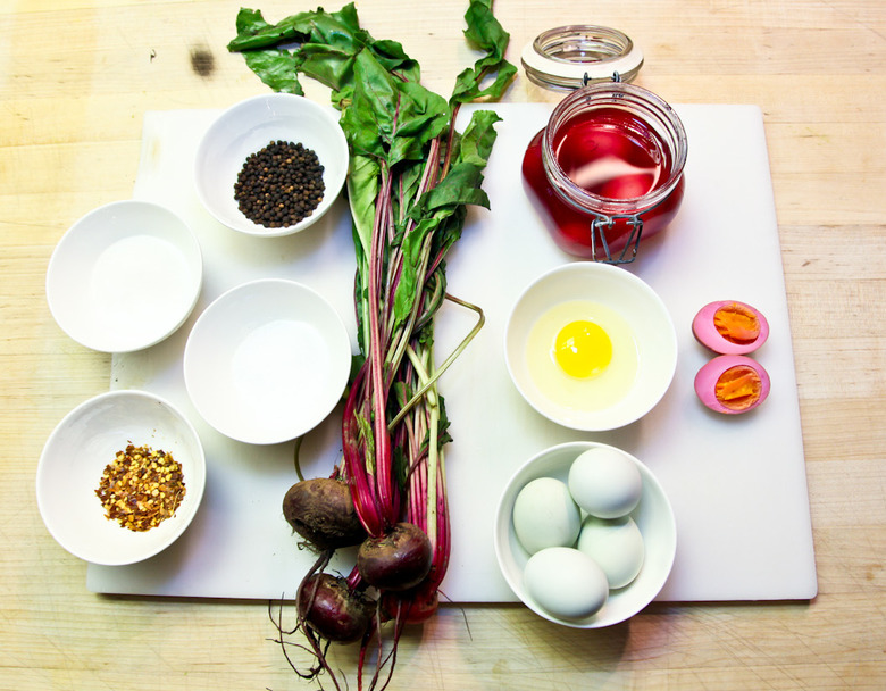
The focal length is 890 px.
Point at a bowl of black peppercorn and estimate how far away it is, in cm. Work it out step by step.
Location: (272, 165)
Endpoints: (200, 198), (342, 131)
Size in pixels = sqrt((342 - 200)^2 + (198 - 131)^2) = 157 px
Real size: about 11.7 cm
Depth = focal length * real size / size in pixels = 890 * 11.7 / 157 = 66.3 cm
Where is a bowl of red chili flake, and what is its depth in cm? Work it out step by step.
Location: (120, 479)
Endpoints: (70, 551), (170, 404)
Size in pixels = sqrt((170 - 70)^2 + (551 - 404)^2) = 178 px
Real size: about 12.6 cm
Depth = focal length * real size / size in pixels = 890 * 12.6 / 178 = 63.0 cm
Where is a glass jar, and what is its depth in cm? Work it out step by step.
Location: (607, 168)
Endpoints: (588, 257), (627, 84)
Size in pixels = sqrt((627 - 588)^2 + (257 - 84)^2) = 177 px
Real size: about 12.3 cm
Depth = focal length * real size / size in pixels = 890 * 12.3 / 177 = 61.8 cm
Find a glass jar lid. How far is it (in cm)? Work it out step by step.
Location: (581, 57)
Endpoints: (521, 59), (642, 53)
Size in pixels = sqrt((642 - 521)^2 + (59 - 53)^2) = 121 px
Real size: about 9.0 cm
Depth = focal length * real size / size in pixels = 890 * 9.0 / 121 = 66.2 cm
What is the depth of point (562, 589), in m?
0.545
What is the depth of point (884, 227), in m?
0.678
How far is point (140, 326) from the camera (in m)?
0.654
